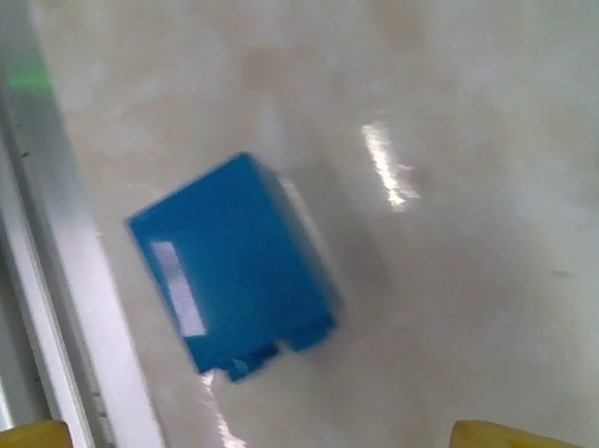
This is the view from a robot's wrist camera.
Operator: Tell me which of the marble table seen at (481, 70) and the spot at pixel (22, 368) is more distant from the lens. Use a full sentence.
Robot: Looking at the marble table seen at (481, 70) and the spot at pixel (22, 368), the one further back is the spot at pixel (22, 368).
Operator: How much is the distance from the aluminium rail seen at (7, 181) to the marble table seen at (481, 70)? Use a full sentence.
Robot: As the crow flies, the aluminium rail seen at (7, 181) to the marble table seen at (481, 70) is 140 millimeters.
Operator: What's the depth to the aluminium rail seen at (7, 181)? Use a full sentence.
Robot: Looking through the camera, the aluminium rail seen at (7, 181) is about 164 millimeters away.
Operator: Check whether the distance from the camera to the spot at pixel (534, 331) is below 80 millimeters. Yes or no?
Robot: No.
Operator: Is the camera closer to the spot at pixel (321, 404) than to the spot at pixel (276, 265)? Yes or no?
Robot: No.
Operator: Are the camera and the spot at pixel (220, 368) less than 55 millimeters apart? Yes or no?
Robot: No.
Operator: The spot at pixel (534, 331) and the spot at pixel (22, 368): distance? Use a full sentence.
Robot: The distance from the spot at pixel (534, 331) to the spot at pixel (22, 368) is 145 millimeters.
